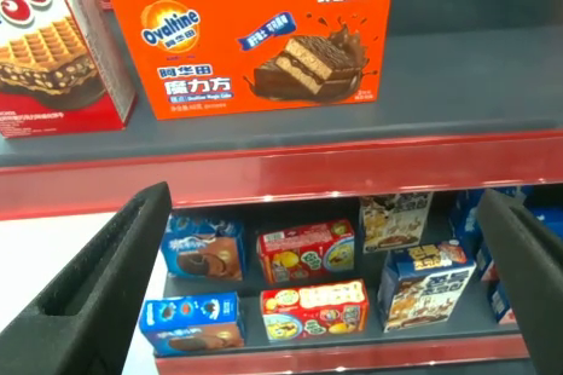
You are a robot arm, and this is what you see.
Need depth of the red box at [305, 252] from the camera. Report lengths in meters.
approx. 0.596 meters

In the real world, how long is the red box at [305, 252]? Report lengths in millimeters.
approx. 139 millimeters

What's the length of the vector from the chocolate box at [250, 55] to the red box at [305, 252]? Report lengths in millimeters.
approx. 370 millimeters

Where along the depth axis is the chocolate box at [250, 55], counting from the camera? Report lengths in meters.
approx. 0.264 meters

